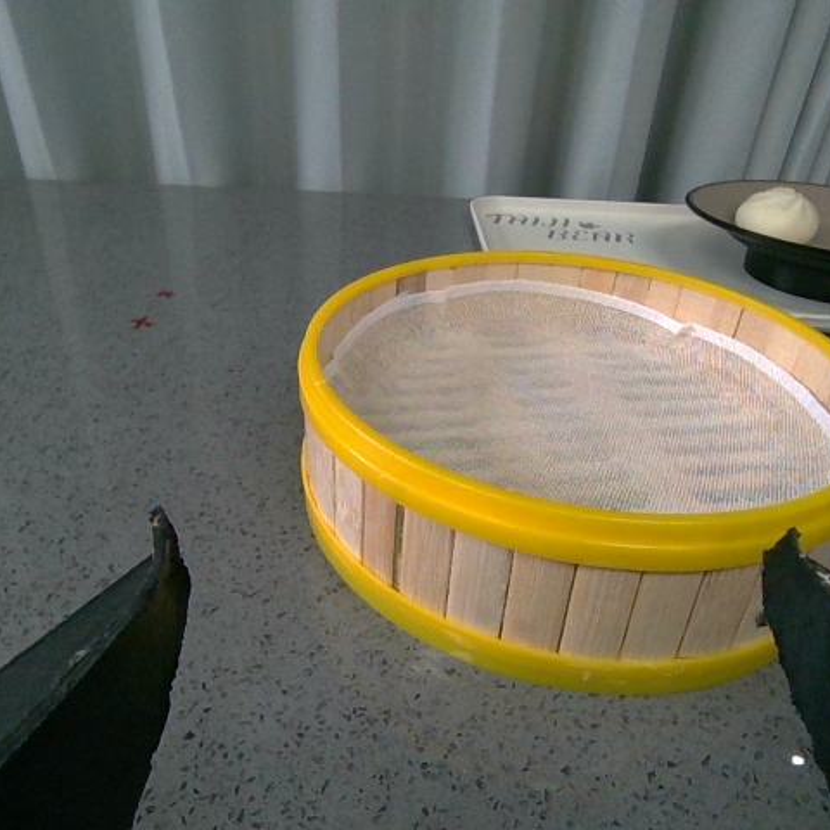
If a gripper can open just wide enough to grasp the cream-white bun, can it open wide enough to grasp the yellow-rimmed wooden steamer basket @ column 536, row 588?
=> No
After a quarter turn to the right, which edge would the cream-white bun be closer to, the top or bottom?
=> Bottom
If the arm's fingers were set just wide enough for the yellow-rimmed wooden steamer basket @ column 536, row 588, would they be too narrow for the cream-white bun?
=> No
